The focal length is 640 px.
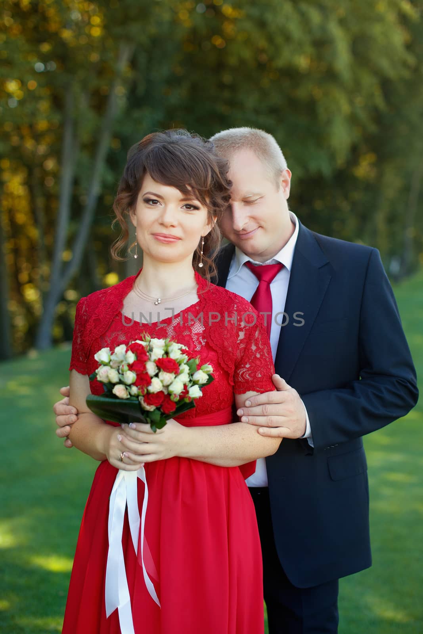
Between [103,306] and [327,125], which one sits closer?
[103,306]

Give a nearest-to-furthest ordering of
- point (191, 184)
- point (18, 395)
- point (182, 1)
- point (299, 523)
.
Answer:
point (191, 184) → point (299, 523) → point (18, 395) → point (182, 1)

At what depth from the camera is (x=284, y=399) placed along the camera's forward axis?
103 inches

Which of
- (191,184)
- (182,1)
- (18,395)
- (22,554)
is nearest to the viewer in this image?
(191,184)

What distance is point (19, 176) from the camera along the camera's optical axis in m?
20.1

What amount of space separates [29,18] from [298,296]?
13940 mm

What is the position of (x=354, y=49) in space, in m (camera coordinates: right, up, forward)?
(4.03, 7.52, 17.88)

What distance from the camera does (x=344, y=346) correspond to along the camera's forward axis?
300 centimetres

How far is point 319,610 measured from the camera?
121 inches

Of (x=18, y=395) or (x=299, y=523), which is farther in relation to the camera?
(x=18, y=395)

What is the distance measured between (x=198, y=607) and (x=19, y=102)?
13279 mm

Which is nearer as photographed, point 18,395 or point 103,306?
point 103,306

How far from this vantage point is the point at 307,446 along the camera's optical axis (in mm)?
2912

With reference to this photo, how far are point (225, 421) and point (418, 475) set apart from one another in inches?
254

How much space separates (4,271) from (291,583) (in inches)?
668

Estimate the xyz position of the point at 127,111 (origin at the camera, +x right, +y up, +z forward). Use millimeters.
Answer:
(-2150, 5269, 16250)

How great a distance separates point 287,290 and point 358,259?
37cm

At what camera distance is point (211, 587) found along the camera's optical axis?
2432 mm

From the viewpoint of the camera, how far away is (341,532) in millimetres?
3055

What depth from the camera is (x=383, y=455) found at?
9.07m

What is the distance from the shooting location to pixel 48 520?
21.3 feet

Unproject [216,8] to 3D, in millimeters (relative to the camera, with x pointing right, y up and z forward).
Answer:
(133, 7946, 16375)

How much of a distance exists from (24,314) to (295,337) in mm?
20510
